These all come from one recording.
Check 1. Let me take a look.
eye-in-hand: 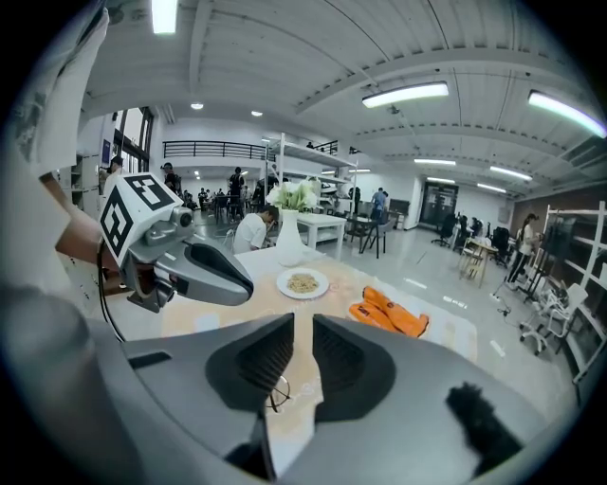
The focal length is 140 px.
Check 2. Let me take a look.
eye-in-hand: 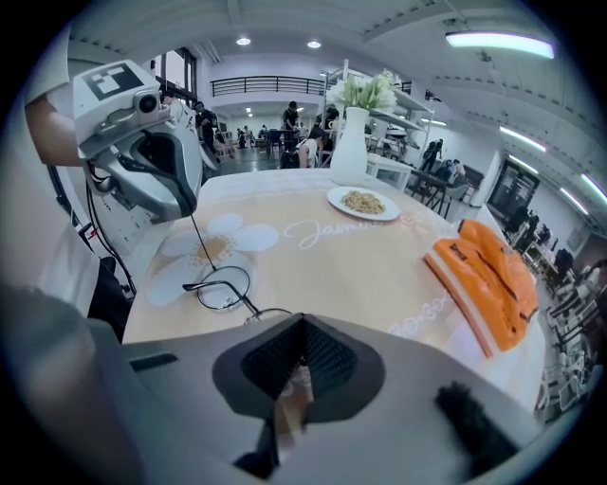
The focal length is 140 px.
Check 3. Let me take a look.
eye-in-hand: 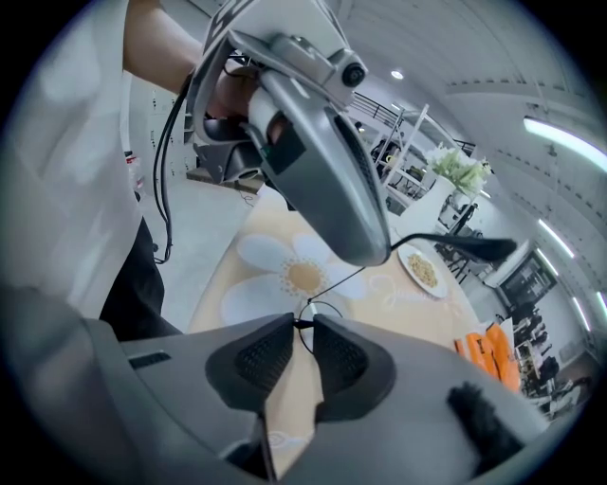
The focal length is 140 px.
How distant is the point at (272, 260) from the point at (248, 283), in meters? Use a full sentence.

As the crow flies, the point at (248, 283) to the point at (272, 260) is 0.04 metres.

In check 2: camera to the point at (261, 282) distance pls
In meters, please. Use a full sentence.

Along the camera's viewing axis, the point at (261, 282) is 0.14 metres out.

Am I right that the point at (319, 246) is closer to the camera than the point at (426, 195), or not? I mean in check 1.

Yes.

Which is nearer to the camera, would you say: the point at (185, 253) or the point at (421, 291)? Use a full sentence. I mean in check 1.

Between the point at (185, 253) and the point at (421, 291), the one closer to the camera is the point at (185, 253).

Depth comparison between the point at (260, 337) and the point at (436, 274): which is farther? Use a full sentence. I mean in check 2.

Of the point at (260, 337) and the point at (436, 274), the more remote from the camera is the point at (436, 274).

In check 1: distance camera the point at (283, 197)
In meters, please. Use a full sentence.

The range from the camera to the point at (283, 197) is 0.47 metres.

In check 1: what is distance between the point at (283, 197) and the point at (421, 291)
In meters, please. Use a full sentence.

The straight-line distance between the point at (283, 197) and the point at (421, 291) is 2.19 metres.

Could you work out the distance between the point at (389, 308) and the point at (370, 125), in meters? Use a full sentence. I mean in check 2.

Measured point to point, the point at (389, 308) and the point at (370, 125) are 3.05 metres apart.

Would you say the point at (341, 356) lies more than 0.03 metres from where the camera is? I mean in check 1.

Yes.

